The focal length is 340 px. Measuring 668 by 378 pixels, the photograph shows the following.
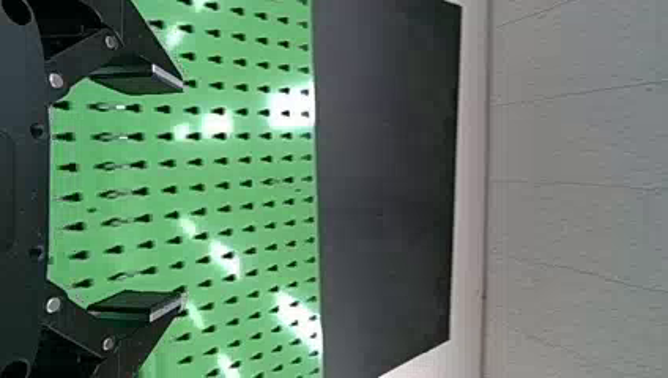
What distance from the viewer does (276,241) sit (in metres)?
0.770

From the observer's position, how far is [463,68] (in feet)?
4.052

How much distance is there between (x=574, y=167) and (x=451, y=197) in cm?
40.1

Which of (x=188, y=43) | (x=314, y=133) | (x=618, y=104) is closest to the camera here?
(x=188, y=43)

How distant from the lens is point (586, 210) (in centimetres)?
109.5

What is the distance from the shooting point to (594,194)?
1.072 metres

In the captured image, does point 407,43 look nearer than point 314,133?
No

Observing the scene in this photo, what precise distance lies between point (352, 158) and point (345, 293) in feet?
1.285

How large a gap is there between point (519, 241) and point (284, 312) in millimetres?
964

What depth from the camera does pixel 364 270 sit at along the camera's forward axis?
1.018 meters

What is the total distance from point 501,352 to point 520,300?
26.2cm

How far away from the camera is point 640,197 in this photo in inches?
38.64

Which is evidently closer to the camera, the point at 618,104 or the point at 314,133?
the point at 314,133

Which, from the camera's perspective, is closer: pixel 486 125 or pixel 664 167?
pixel 664 167

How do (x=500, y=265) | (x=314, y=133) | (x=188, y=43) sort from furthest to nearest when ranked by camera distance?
1. (x=500, y=265)
2. (x=314, y=133)
3. (x=188, y=43)

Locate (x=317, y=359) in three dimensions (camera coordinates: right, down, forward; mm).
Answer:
(-39, 430, 864)

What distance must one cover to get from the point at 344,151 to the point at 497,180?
2.439ft

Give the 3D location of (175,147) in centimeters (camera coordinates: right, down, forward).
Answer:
(-29.5, -8.3, 63.6)

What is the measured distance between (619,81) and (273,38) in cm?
101.0

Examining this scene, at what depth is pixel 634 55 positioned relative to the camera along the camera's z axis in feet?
3.160

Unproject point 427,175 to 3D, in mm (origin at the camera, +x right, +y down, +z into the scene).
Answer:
(314, -52, 1124)

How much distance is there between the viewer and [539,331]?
1260 millimetres

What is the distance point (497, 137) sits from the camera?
1.321m
